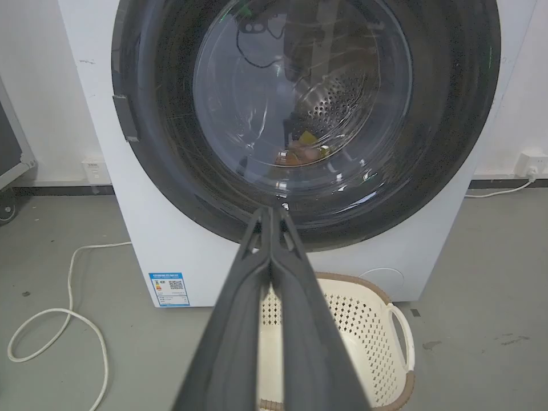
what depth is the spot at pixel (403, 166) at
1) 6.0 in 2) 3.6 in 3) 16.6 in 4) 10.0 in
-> 3)
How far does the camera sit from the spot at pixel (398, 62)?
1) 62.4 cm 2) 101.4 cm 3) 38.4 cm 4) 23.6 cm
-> 3)
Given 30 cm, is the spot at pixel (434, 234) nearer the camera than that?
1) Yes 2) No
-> 2)
